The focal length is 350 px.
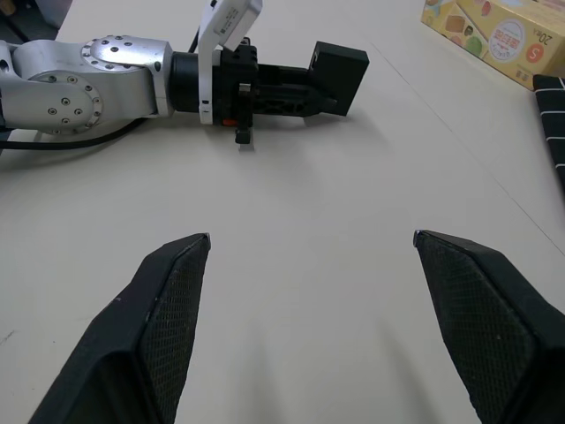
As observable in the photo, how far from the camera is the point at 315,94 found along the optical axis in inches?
11.62

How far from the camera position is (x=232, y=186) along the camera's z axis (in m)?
0.260

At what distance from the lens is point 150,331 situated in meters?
0.061

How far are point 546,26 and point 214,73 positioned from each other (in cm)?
36.3

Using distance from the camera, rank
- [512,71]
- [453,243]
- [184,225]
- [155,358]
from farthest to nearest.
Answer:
[512,71]
[184,225]
[453,243]
[155,358]

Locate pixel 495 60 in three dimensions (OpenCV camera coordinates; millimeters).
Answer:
(269, -187, 426)

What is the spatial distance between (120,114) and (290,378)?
22.7cm

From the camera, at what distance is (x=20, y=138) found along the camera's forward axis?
0.275 metres

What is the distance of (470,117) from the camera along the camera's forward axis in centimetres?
35.3

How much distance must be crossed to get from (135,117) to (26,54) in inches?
3.12

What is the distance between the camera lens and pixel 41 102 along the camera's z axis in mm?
239

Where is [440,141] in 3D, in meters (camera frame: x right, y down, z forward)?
(0.150, -0.065, 0.320)

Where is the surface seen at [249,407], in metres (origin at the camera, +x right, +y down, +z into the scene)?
(-0.014, 0.094, 0.166)

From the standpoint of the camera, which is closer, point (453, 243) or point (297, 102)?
point (453, 243)

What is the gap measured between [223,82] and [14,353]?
0.703ft

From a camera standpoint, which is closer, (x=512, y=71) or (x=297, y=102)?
(x=297, y=102)

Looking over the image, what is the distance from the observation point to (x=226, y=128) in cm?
30.6

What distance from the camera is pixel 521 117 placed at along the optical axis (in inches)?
14.15

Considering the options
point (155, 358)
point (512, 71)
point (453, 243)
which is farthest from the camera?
point (512, 71)

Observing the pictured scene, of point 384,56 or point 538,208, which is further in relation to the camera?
point 384,56

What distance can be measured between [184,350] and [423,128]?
1.050 ft

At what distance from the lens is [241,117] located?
281mm

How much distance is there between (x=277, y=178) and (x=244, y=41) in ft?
0.380
